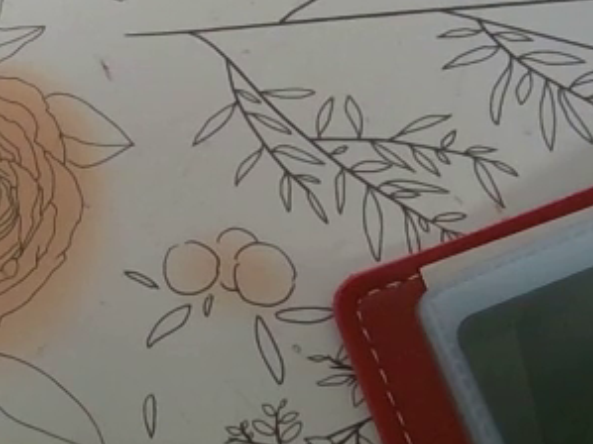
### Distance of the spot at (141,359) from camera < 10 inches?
Yes

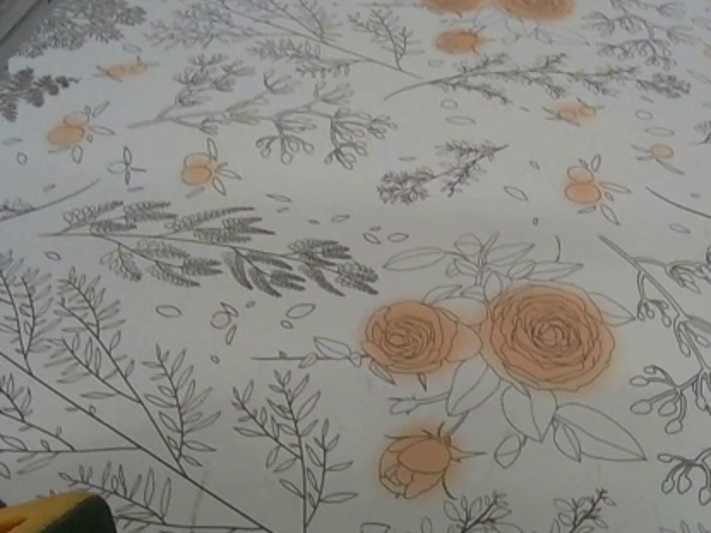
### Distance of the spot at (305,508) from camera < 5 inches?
No

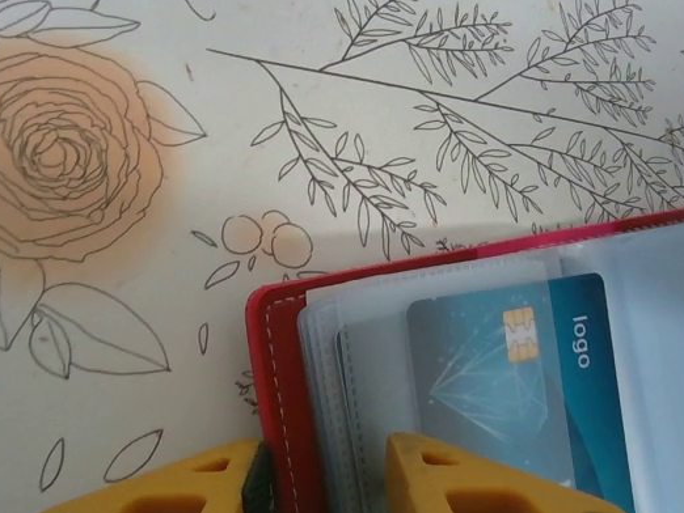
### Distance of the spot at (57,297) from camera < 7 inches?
Yes

